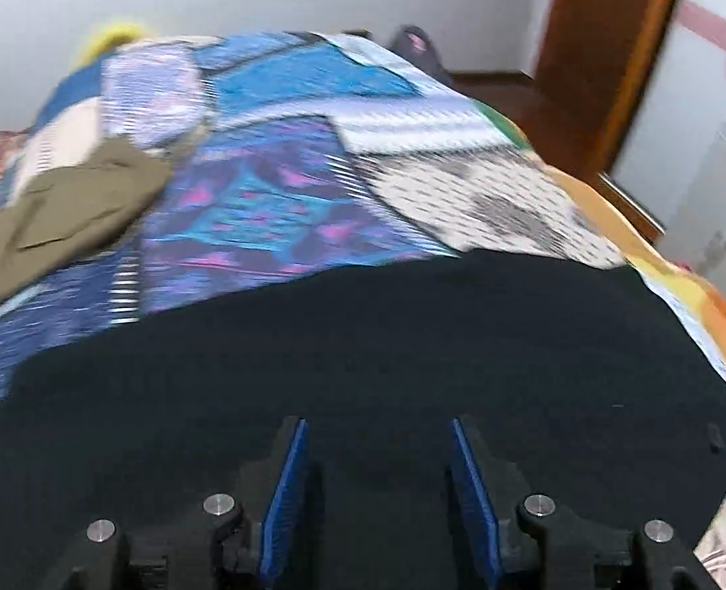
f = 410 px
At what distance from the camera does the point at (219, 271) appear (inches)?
9.9 inches
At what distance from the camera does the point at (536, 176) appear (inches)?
17.1 inches
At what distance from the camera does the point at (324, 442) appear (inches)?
5.7 inches
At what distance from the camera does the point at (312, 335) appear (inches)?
7.2 inches
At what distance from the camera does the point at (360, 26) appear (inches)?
59.8 inches
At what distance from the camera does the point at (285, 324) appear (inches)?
7.3 inches
